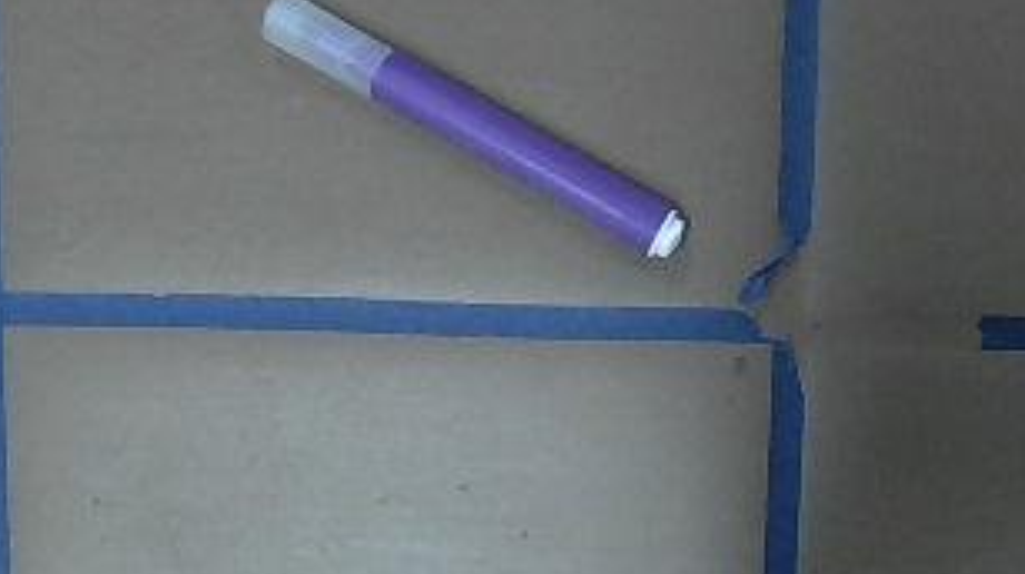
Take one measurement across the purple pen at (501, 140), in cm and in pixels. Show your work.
Physical span ≈ 13.6 cm
Edges: (267, 9), (681, 240)
Apparent span = sqrt((681 - 267)^2 + (240 - 9)^2) = 474 px
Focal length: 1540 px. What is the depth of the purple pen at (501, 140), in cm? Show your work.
Distance = focal length * physical span / apparent span = 1540 * 13.6 / 474 = 44.2 cm
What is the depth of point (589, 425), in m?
0.463
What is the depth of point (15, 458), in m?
0.468
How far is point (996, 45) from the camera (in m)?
0.446
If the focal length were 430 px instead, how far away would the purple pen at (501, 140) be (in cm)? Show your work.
Distance = focal length * physical span / apparent span = 430 * 13.6 / 474 = 12.3 cm
